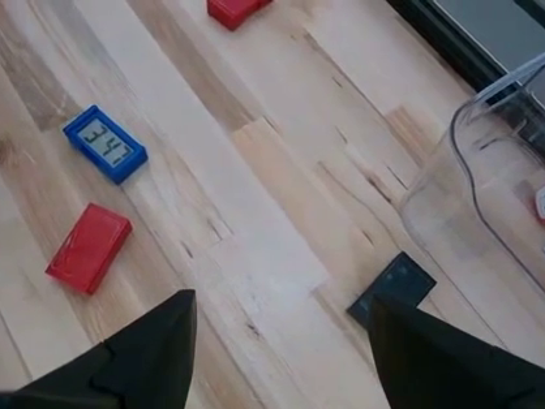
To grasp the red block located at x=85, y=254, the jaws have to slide left.
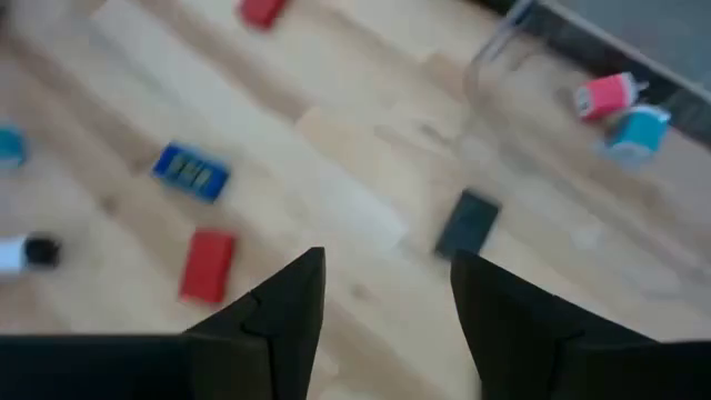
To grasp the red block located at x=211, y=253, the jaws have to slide left.
